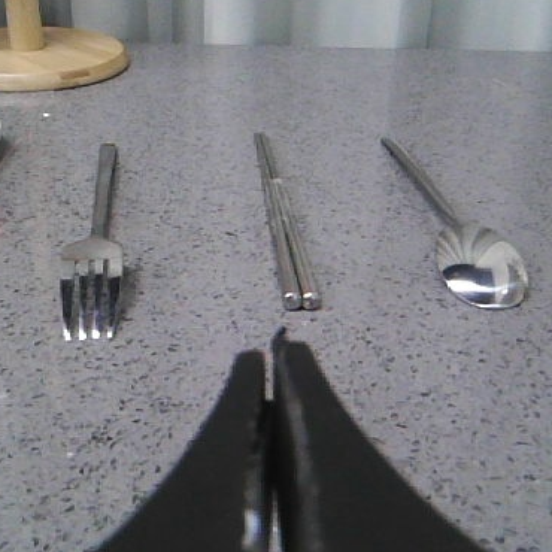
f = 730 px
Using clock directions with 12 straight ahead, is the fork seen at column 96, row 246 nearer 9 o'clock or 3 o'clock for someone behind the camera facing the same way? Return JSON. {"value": "9 o'clock"}
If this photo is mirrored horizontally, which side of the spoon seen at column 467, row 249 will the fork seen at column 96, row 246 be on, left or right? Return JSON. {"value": "right"}
